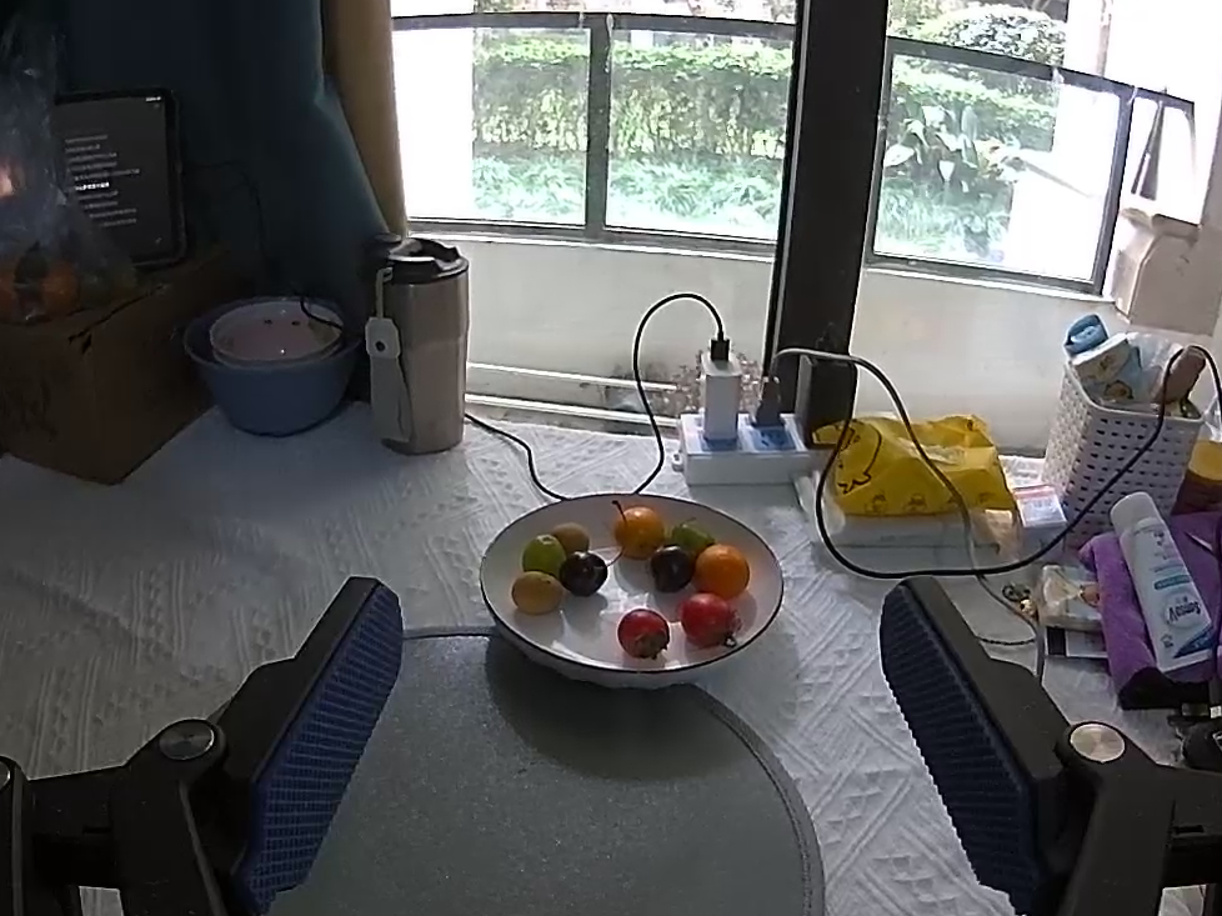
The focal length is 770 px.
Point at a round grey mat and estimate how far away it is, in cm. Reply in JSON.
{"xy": [552, 911], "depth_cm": 26.7}
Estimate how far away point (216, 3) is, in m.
0.576
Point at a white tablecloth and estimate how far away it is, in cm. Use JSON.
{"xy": [128, 586], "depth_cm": 41.9}
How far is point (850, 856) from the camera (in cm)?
29.5
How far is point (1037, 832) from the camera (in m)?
0.064
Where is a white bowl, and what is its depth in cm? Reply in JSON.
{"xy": [752, 624], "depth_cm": 42.5}
